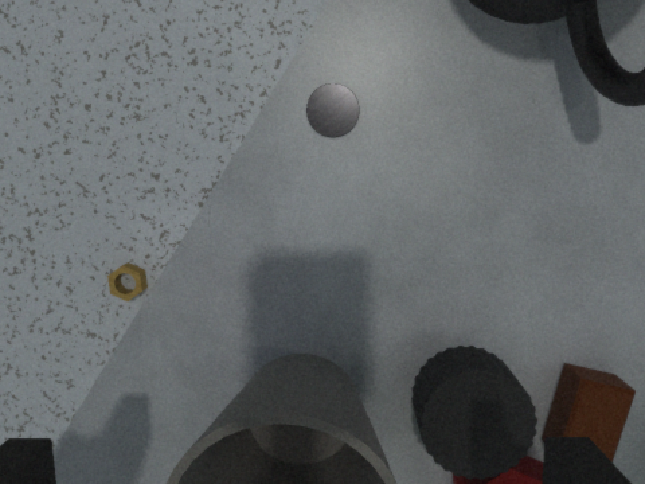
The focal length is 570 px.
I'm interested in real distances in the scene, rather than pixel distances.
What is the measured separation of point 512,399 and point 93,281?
6.70 inches

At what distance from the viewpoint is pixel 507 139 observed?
21.8 centimetres

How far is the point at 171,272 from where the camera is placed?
0.757 feet

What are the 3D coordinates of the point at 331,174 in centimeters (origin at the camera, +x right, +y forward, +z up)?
(0.3, 22.2, 2.7)

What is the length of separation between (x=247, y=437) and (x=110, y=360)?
0.065 m

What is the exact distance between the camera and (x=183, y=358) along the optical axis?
0.775ft

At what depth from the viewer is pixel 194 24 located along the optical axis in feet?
0.710

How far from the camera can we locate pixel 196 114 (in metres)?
0.221

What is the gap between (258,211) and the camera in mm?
226

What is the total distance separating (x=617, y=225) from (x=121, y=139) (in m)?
0.198

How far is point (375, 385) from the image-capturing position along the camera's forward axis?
0.235 m

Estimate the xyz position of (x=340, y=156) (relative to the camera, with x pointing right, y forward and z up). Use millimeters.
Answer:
(7, 221, 33)

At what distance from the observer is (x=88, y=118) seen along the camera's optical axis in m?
0.223

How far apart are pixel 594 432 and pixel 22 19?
0.882 ft

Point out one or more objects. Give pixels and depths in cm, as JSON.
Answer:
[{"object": "coin", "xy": [332, 110], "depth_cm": 21.7}, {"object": "block", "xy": [590, 408], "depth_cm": 21.3}, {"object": "cap", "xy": [473, 413], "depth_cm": 20.7}, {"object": "cup", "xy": [284, 447], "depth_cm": 23.6}, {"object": "nut", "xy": [120, 288], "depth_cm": 22.9}]
